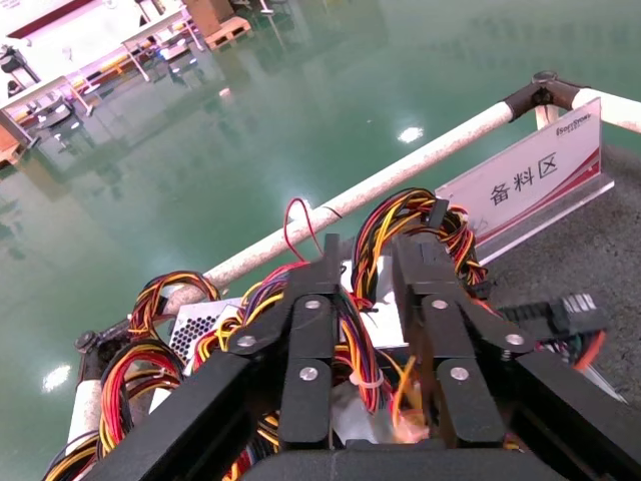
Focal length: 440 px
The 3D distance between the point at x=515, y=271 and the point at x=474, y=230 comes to 0.060m.
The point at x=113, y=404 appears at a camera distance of 0.278m.
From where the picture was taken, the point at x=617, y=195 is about 0.463m away.
